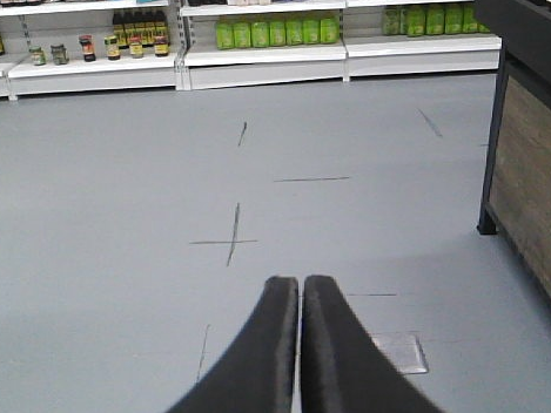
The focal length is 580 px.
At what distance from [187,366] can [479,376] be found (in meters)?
0.681

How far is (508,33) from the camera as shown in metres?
1.340

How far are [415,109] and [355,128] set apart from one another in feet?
1.222

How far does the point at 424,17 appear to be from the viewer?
10.870ft

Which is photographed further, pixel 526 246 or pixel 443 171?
pixel 443 171

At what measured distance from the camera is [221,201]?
2124 millimetres

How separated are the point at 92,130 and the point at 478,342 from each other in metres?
2.065

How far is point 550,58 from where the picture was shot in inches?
44.35

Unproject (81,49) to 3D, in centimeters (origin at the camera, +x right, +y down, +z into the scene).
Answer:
(-115.3, -93.6, 348.2)

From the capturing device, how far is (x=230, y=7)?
3.134m

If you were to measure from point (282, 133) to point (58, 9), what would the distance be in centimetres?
147.3

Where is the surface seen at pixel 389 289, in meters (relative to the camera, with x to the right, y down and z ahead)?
(0.316, 0.231, 1.626)

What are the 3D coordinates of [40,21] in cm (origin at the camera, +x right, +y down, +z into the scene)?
(-138.4, -109.5, 346.0)

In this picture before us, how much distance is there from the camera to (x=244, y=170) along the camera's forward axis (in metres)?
2.331

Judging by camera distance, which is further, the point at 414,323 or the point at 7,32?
the point at 7,32

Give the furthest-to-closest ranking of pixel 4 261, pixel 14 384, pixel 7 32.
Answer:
pixel 7 32 → pixel 4 261 → pixel 14 384

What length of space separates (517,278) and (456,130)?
42.28 inches

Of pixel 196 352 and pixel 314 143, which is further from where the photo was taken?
pixel 314 143

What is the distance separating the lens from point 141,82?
10.696 feet

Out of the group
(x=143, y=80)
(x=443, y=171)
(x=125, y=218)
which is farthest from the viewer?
(x=143, y=80)

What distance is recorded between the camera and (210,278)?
1.724 metres

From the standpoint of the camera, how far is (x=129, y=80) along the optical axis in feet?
10.677

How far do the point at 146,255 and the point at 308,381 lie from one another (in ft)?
5.920
